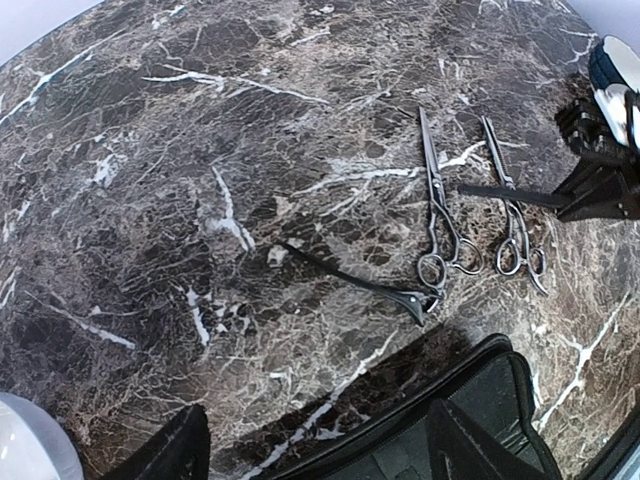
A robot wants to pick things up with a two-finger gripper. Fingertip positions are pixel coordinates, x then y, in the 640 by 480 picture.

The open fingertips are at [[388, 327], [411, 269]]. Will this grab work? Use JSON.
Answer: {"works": true}

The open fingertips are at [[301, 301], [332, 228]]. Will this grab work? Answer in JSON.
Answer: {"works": false, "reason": "off_balance"}

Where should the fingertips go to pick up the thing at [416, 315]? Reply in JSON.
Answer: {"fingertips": [[363, 326], [391, 252]]}

